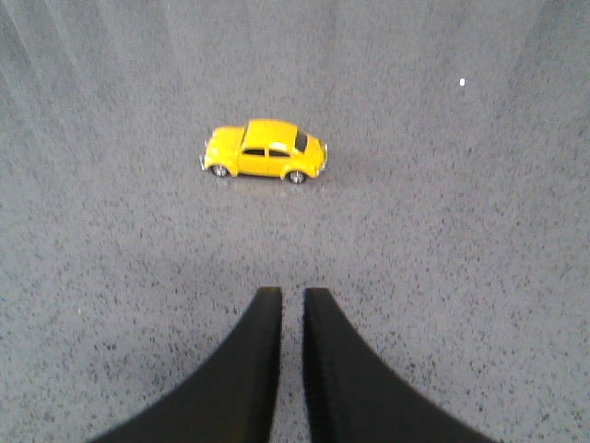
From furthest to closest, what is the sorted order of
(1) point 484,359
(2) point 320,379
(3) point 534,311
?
(3) point 534,311
(1) point 484,359
(2) point 320,379

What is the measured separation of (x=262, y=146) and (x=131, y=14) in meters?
0.322

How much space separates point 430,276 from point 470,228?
59mm

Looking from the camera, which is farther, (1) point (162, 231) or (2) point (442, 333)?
(1) point (162, 231)

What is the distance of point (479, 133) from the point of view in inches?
17.08

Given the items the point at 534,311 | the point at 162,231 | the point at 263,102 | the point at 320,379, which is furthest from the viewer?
the point at 263,102

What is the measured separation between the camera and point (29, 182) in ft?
1.320

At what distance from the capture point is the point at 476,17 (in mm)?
565

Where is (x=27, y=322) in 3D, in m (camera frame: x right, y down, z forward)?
(-0.186, 0.078, 0.321)

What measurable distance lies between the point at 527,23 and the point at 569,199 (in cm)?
28.4

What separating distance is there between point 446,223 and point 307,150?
5.06 inches

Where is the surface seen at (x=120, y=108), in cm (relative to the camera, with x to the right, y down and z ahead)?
(-17.5, -10.4, 46.5)

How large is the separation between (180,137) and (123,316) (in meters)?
0.185

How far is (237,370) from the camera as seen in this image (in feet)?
0.248

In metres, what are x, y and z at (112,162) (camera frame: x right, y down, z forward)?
(-0.165, -0.044, 0.418)

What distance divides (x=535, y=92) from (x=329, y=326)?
1.545 feet

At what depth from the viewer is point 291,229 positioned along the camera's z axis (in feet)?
1.204

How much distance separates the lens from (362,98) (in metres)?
0.469

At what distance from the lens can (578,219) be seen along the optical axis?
369mm

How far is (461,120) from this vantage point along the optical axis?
17.54 inches

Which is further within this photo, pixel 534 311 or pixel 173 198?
pixel 173 198

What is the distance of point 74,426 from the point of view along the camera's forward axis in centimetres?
27.8

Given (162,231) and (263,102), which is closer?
(162,231)
